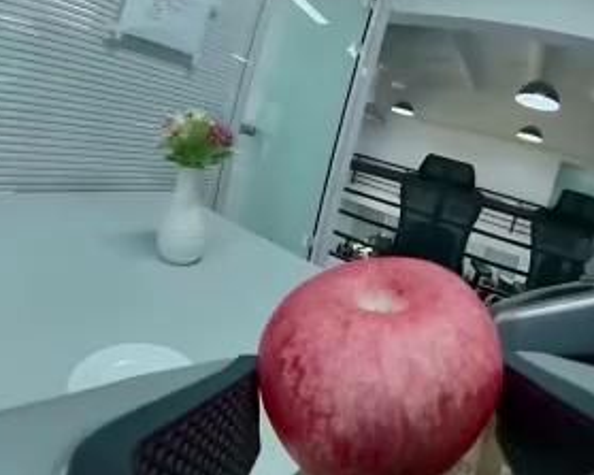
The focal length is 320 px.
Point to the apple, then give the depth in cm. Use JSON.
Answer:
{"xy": [382, 373], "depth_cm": 6.2}

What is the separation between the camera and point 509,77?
3743 mm

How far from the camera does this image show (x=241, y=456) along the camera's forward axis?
7.9 centimetres

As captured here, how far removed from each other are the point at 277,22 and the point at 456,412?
1.79 metres

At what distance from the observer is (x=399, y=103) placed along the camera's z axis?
483.1cm

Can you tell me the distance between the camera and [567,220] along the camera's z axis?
1.30 m

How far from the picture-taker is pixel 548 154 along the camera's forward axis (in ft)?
11.96

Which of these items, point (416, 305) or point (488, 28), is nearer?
point (416, 305)

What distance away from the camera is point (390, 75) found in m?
4.70

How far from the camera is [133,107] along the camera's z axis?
1047mm

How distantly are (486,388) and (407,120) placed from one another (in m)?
5.34

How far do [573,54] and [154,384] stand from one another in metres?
4.77

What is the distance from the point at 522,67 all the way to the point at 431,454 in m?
5.35

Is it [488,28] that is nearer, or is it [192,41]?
[192,41]

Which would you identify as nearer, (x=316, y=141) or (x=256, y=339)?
(x=256, y=339)

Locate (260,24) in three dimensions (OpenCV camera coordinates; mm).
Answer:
(-201, -916, 1260)

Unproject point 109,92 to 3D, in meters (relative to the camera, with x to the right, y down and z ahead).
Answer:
(-0.628, -0.442, 0.966)

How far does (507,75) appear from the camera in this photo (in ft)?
12.32
